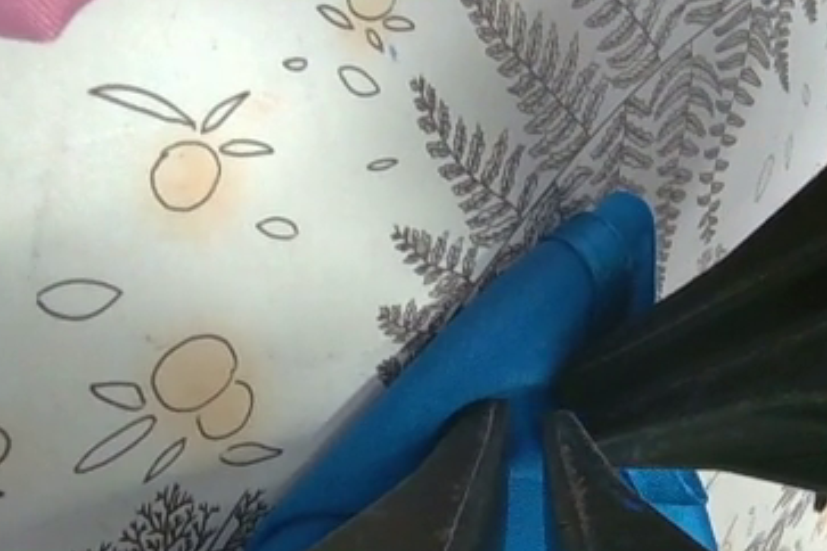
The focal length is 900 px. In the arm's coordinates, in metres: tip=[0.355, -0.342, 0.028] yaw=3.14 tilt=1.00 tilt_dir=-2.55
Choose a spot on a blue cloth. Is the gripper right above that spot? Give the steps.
Blue cloth: pixel (584, 278)
Spot straight below the gripper: (513, 425)
Offset right in the picture: about 0.018 m
Offset up in the picture: about 0.022 m
Picture right, in the arm's axes = (cos(yaw), sin(yaw)) = (cos(3.14), sin(3.14)) = (-1.000, 0.002)
Picture up, in the arm's axes = (-sin(yaw), cos(yaw)) = (-0.002, -1.000)
Move = offset right * picture right + offset up * picture up = 0.018 * (-1.000, 0.002) + 0.022 * (-0.002, -1.000) = (-0.018, -0.022) m
New position = tip + move = (0.355, -0.342) + (-0.018, -0.022) = (0.337, -0.364) m
Distance to move = sqrt((-0.018)^2 + (-0.022)^2) = 0.028 m
Lined up (within 0.02 m)? 0.028 >= 0.02, so no
